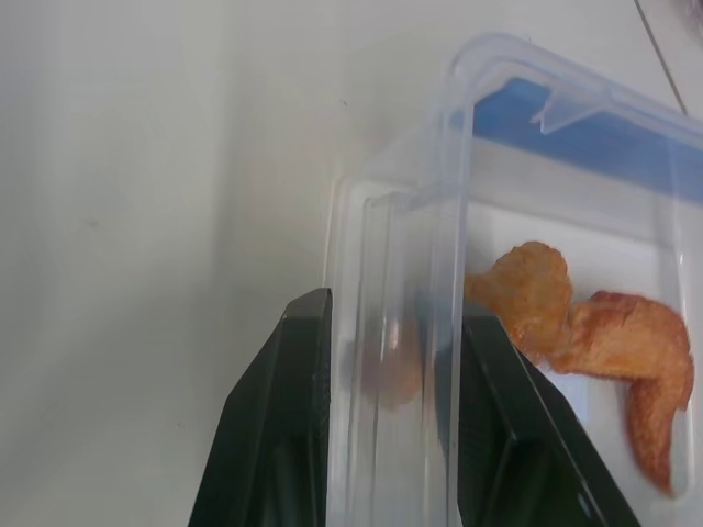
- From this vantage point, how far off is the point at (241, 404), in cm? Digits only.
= 6.5
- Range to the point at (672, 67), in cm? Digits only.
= 20.2
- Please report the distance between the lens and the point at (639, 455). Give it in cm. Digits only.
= 15.8
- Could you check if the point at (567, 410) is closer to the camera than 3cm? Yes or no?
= No.
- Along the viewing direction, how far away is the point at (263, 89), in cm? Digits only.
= 12.3
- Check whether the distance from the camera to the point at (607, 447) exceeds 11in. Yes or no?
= No.
